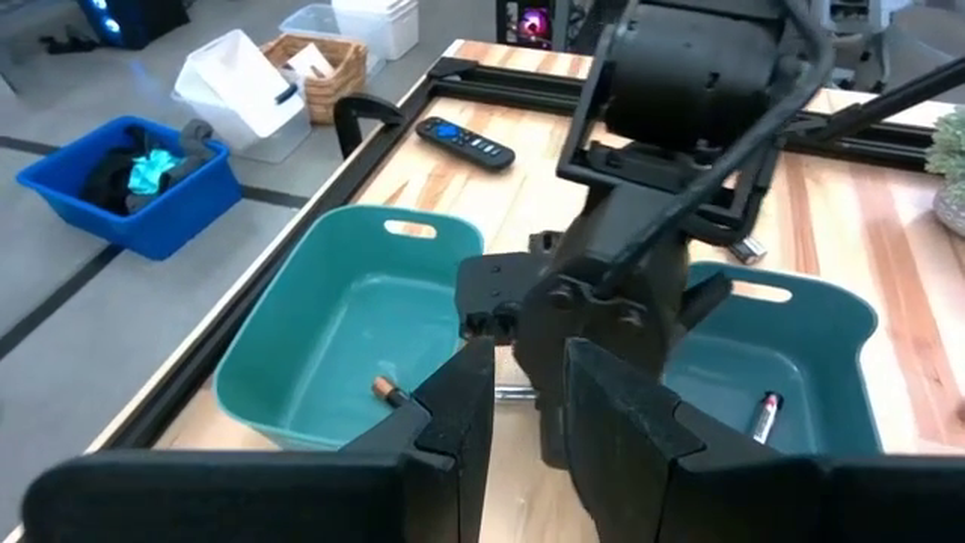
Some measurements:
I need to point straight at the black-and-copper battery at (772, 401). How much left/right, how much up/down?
Right by 0.207 metres; down by 0.161 metres

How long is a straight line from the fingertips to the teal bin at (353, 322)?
0.353 metres

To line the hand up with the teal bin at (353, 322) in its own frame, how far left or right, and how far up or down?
Left by 0.131 metres; down by 0.132 metres

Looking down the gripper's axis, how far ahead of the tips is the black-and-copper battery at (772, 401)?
0.220 metres

